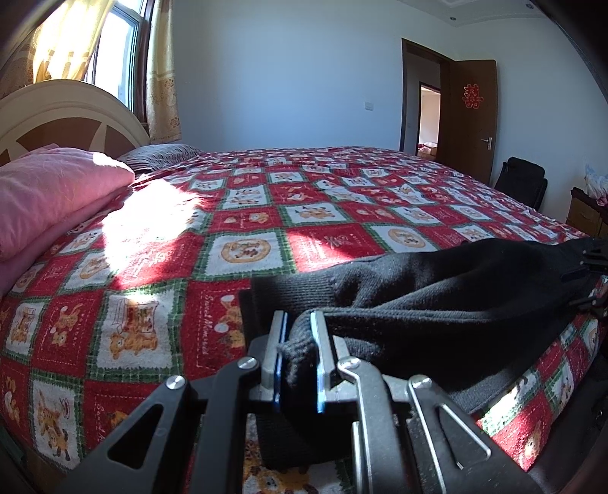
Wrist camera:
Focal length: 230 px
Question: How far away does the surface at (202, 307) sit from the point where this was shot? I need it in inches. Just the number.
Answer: 6.2

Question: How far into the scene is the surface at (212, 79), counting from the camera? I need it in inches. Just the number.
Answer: 59.1

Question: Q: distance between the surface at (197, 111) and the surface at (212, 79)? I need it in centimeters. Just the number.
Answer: 33.3

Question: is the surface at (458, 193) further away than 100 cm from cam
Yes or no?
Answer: no

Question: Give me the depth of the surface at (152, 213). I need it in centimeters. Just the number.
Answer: 32.8

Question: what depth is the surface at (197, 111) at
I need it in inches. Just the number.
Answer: 64.3

